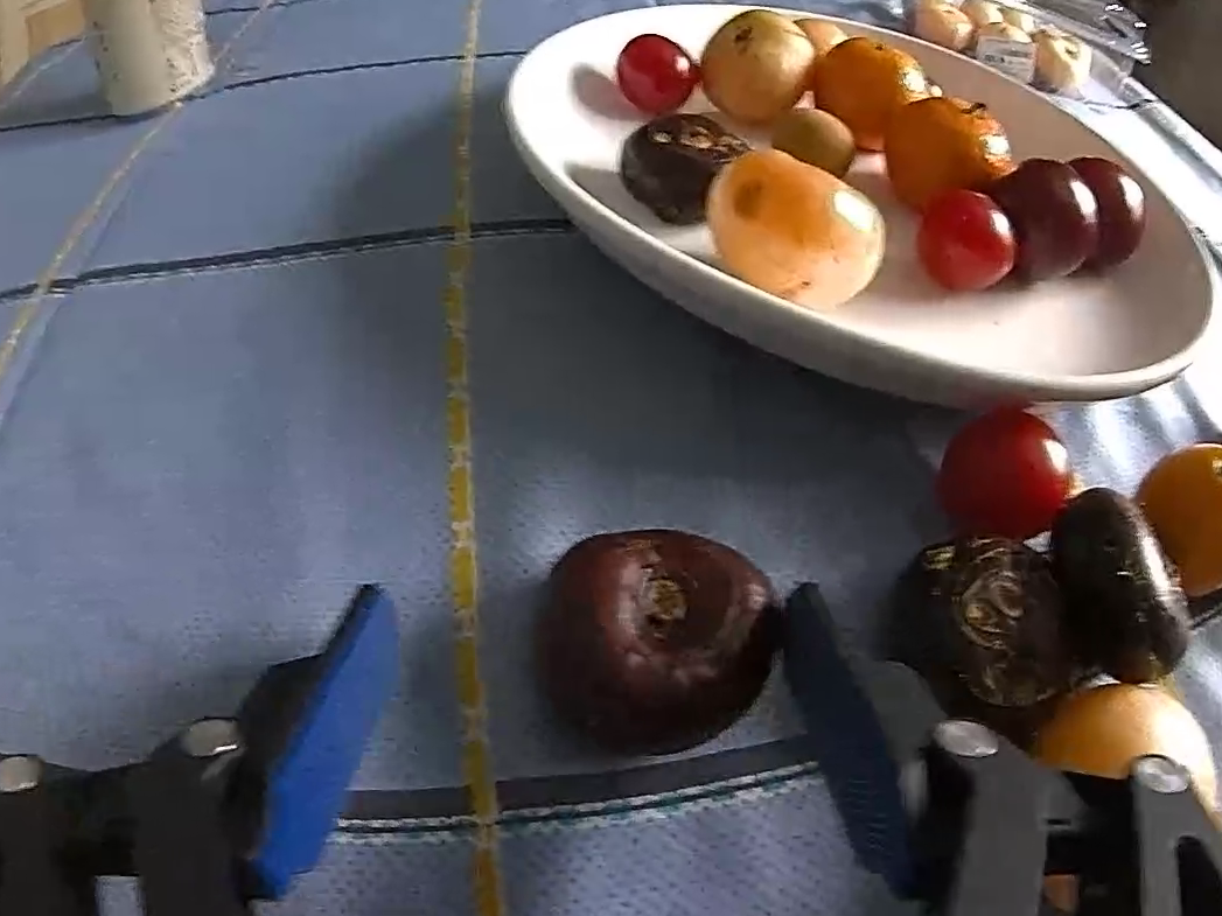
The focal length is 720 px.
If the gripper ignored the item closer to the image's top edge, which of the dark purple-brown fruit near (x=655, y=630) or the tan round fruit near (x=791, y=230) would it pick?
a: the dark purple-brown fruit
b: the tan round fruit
a
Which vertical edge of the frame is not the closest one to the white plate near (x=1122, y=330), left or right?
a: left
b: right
a
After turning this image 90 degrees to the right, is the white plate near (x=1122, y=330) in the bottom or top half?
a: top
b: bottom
b
